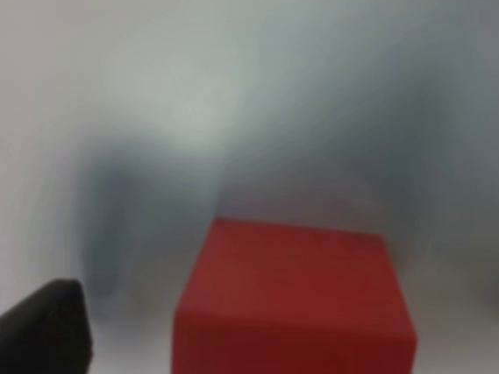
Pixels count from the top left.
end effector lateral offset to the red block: Left by 0.004 m.
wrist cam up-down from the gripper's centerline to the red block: Up by 0.017 m.
